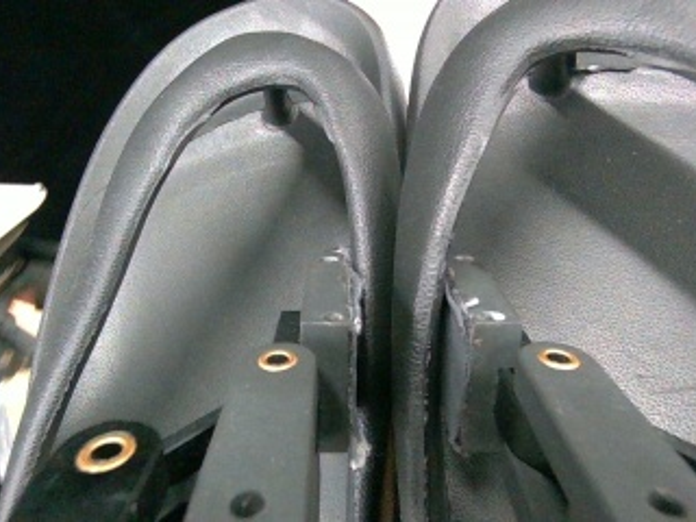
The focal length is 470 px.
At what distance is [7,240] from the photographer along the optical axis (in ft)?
1.042

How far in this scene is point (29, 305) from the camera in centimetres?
32.8

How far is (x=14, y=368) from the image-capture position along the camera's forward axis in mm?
290

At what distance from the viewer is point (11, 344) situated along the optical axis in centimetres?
29.7

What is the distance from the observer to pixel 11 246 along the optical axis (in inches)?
12.81

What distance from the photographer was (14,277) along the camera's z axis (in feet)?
1.067

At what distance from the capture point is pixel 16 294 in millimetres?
322
